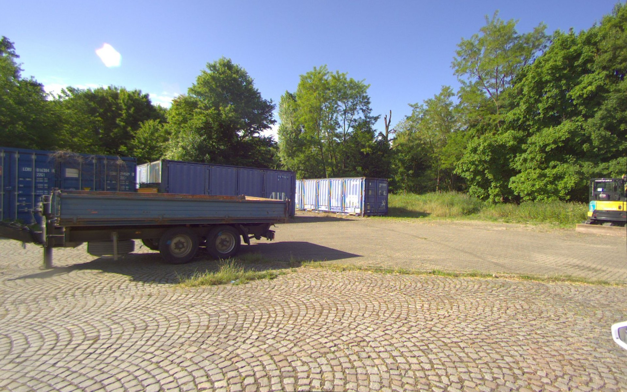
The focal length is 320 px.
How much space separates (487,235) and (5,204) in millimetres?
16738

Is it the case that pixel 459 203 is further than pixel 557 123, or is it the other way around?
pixel 557 123

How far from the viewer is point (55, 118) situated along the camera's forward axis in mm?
30977

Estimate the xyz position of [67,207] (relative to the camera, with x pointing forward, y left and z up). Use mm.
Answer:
(5436, 4195, -143)

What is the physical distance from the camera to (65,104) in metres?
32.6

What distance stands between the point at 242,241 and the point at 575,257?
30.0ft

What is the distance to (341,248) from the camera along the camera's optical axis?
882cm

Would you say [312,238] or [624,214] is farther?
[624,214]

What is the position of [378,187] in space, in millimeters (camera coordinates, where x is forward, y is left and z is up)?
(22817, -4463, 753)

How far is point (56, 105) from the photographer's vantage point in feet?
104

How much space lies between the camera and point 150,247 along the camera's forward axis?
8.08 meters

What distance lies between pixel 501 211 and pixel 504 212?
34cm

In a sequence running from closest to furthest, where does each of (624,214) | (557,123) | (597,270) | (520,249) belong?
1. (597,270)
2. (520,249)
3. (624,214)
4. (557,123)

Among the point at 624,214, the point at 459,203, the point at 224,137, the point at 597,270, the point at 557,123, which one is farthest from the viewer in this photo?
the point at 224,137

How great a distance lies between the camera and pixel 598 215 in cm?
1543

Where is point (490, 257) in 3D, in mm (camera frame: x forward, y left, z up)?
(8202, -4443, -1460)

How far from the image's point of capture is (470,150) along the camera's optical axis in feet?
103

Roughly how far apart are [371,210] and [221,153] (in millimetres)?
16047

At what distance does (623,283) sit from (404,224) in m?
9.38

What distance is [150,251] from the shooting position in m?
7.58

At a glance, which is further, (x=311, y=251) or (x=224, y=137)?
(x=224, y=137)

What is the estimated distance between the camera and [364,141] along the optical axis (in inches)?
1380

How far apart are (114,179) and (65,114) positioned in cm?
2774
